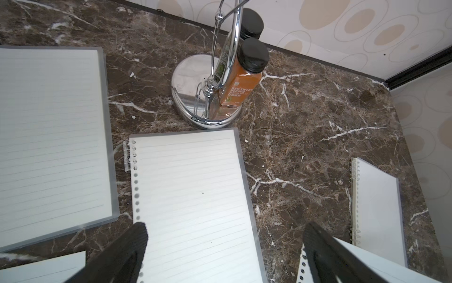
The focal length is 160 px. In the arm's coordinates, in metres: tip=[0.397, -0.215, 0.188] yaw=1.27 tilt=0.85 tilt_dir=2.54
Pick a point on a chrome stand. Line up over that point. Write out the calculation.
Chrome stand: at (195, 87)
Going straight down, the gripper lands at: (189, 211)
Error right in the image ~ -0.007 m, after correcting for the viewing angle (in raw pixels, the point is right of the landing spot)
Error up in the image ~ 0.197 m
Image right, in the arm's axes = (cos(yaw), sin(yaw)) = (cos(1.27), sin(1.27)) = (0.296, 0.955)
Image up, in the arm's axes = (-sin(yaw), cos(yaw)) = (-0.955, 0.296)
Move = error right * image right + error up * image up = -0.007 * (0.296, 0.955) + 0.197 * (-0.955, 0.296) = (-0.190, 0.052) m
Goal = tip + move = (0.397, -0.215) + (-0.190, 0.052) = (0.207, -0.163) m
Distance to move = sqrt((-0.190)**2 + 0.052**2) = 0.197 m
Lined up to begin with (within 0.02 m)? 0.197 >= 0.02, so no
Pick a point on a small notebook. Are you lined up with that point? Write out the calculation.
Small notebook: at (377, 235)
Going straight down, the gripper lands at: (189, 211)
Error right in the image ~ 0.411 m
Error up in the image ~ -0.056 m
Image right, in the arm's axes = (cos(yaw), sin(yaw)) = (cos(1.27), sin(1.27)) = (0.296, 0.955)
Image up, in the arm's axes = (-sin(yaw), cos(yaw)) = (-0.955, 0.296)
Move = error right * image right + error up * image up = 0.411 * (0.296, 0.955) + (-0.056) * (-0.955, 0.296) = (0.175, 0.376) m
Goal = tip + move = (0.397, -0.215) + (0.175, 0.376) = (0.572, 0.161) m
Distance to move = sqrt(0.175**2 + 0.376**2) = 0.415 m
Lined up (within 0.02 m)? 0.415 >= 0.02, so no
